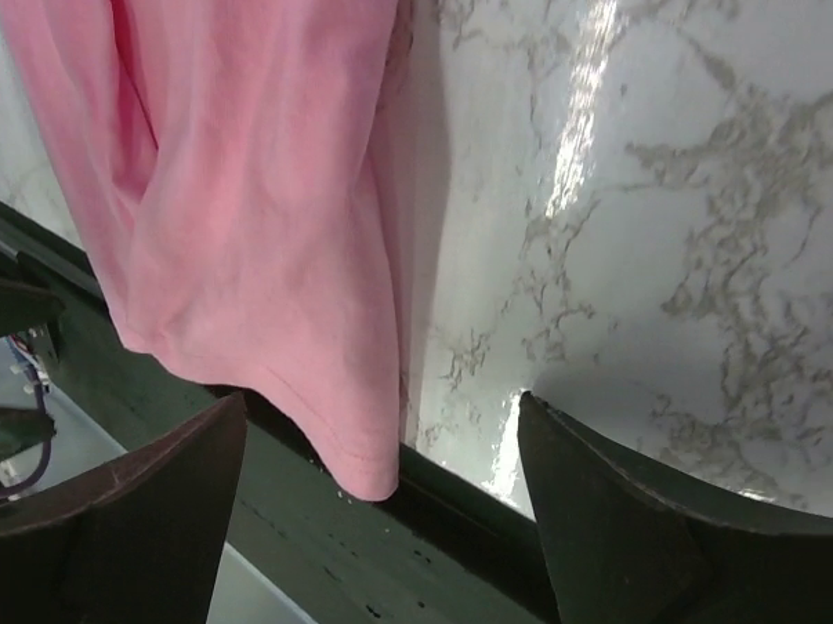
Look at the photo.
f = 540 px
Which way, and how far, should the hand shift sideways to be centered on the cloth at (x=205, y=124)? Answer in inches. left: 2.2 in
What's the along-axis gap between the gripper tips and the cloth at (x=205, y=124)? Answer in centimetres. approx. 8.1 cm
